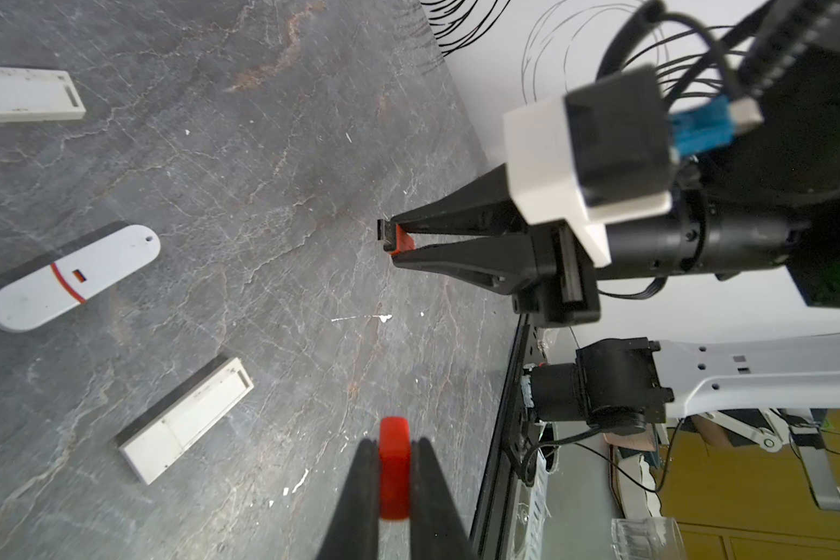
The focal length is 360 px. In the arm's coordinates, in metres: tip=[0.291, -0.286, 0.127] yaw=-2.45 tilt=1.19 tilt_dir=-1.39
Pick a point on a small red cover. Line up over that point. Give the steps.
Small red cover: pixel (393, 459)
Spot straight below the gripper: (191, 453)
Gap right in the picture ≈ -0.006 m, after correcting for the viewing angle (in raw pixels, the point is right of the landing spot)
Gap up in the picture ≈ -0.001 m
Picture right, in the arm's axes = (cos(yaw), sin(yaw)) = (cos(-2.45), sin(-2.45)) = (-0.770, -0.638)
Picture up, in the arm's axes = (-sin(yaw), cos(yaw)) = (0.638, -0.770)
Move = gap right × picture right + gap up × picture up = -0.006 × (-0.770, -0.638) + (-0.001) × (0.638, -0.770) = (0.004, 0.005) m
Goal = tip + move = (0.291, -0.286) + (0.004, 0.005) = (0.295, -0.281) m
Distance to move = √(0.004² + 0.005²) = 0.006 m
Already lined up (within 0.02 m)? 0.006 < 0.02, so yes
